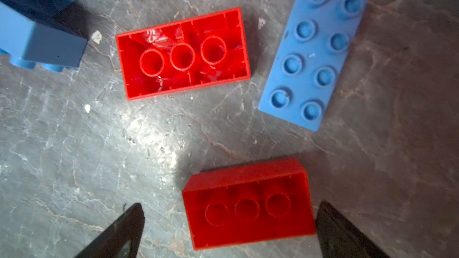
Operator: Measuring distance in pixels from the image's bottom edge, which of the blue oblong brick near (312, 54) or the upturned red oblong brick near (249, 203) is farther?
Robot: the blue oblong brick
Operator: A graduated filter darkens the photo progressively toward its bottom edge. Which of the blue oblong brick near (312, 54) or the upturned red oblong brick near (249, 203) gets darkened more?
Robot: the upturned red oblong brick
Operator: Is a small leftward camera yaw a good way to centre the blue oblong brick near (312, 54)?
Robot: no
